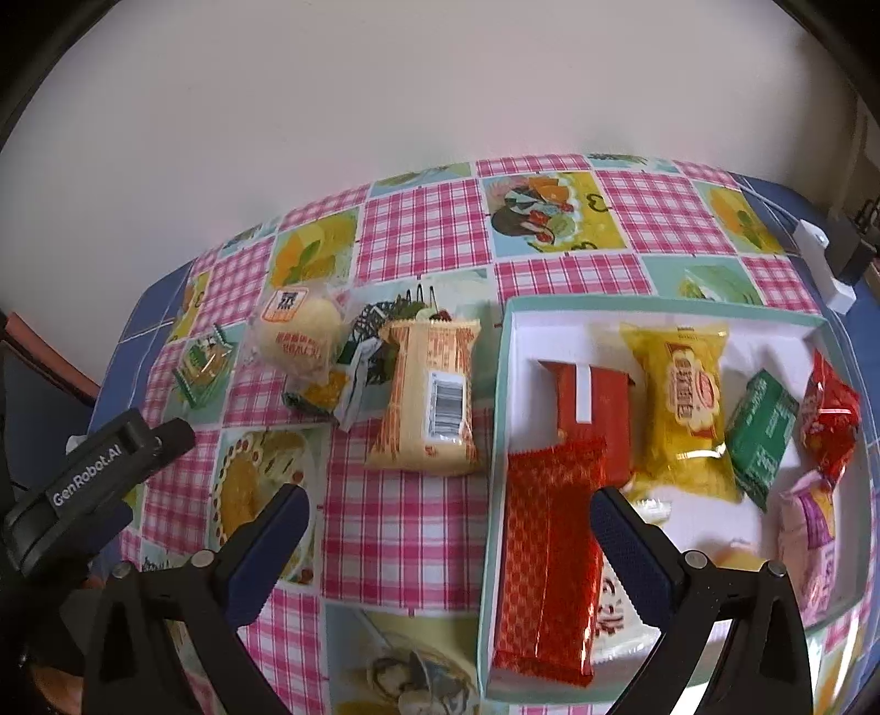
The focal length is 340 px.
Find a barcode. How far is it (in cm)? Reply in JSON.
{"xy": [437, 401], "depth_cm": 18.1}
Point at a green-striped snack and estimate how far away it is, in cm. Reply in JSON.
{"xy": [201, 365], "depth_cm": 27.0}
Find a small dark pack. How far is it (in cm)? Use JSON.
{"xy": [325, 394], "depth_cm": 21.2}
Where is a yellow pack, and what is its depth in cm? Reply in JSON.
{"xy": [687, 407], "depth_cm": 13.3}
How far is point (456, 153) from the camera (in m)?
0.317
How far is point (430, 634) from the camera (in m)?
0.156
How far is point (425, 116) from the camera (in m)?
0.278
